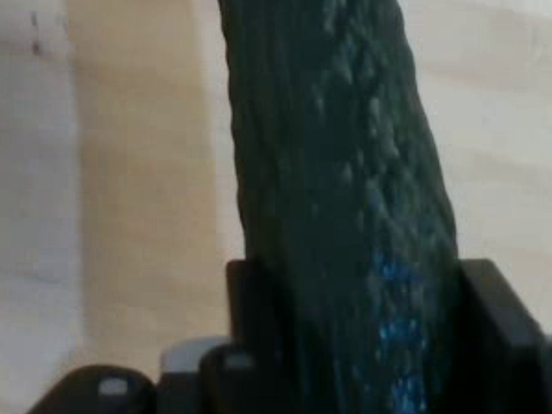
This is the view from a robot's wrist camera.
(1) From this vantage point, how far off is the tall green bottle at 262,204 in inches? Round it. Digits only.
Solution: not in this picture
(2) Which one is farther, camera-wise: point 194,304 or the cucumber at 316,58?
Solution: point 194,304
